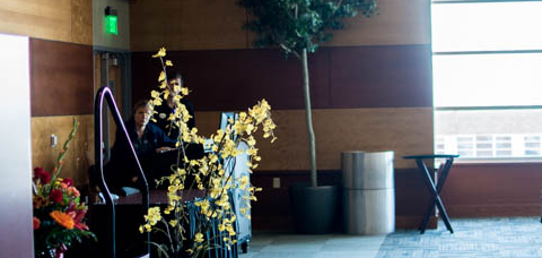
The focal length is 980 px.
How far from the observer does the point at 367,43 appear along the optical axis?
37.9 ft

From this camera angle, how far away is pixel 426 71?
11525mm

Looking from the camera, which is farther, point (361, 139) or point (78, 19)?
point (361, 139)

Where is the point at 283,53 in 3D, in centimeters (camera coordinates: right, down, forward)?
(14, -84, 1102)

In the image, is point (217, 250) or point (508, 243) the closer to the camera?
point (217, 250)

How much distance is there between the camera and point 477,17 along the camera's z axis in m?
12.3

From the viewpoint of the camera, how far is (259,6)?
10979mm

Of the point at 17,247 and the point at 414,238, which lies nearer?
the point at 17,247

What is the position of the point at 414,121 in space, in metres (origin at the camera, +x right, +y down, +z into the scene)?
(1.69, -0.08, 11.54)

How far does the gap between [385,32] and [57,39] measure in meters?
4.09

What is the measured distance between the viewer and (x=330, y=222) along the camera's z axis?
434 inches

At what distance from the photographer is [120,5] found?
36.9ft

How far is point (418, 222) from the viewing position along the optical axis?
11.5 m

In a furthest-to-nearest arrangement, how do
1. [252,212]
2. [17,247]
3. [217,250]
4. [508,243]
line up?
[252,212], [508,243], [217,250], [17,247]

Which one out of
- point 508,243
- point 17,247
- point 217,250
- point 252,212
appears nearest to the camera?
point 17,247

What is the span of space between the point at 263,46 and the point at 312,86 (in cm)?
79

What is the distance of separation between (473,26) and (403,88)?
4.86 feet

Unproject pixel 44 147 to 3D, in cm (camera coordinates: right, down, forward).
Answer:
(-206, 17, 884)

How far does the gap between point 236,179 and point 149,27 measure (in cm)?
401

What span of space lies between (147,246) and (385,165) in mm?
4478

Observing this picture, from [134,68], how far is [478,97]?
14.1ft

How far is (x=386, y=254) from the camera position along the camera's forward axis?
9.18 meters

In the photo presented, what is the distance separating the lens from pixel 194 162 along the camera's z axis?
7.14 m
